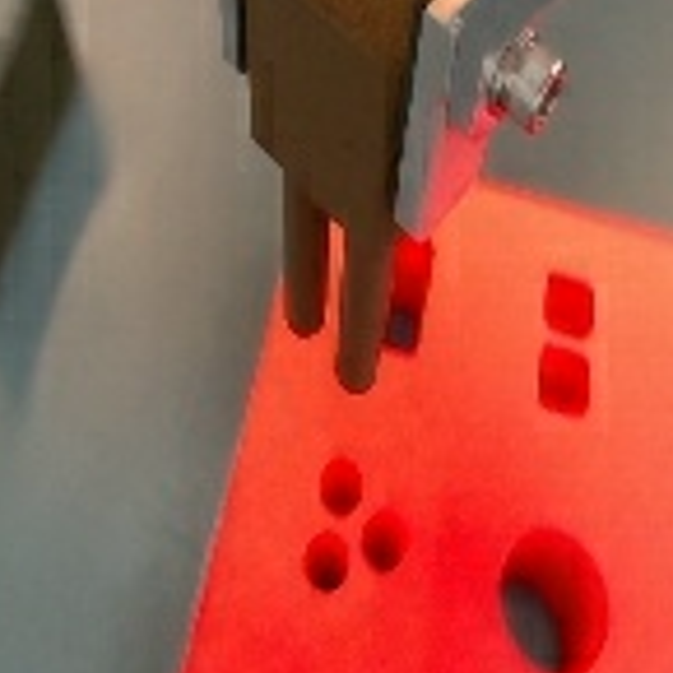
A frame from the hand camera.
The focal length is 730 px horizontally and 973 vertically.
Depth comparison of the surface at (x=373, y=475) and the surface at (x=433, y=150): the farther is the surface at (x=373, y=475).
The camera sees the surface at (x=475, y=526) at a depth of 25.7 centimeters.
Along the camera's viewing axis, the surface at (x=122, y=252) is 34.6 centimeters out.
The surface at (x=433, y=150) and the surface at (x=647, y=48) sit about 34.0 centimeters from each other.
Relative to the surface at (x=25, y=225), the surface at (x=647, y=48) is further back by 5.4 centimeters.
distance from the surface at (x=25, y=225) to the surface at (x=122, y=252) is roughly 5.1 centimeters
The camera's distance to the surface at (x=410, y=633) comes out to 24.4 centimeters.
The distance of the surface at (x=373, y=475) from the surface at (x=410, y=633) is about 4.1 centimeters.
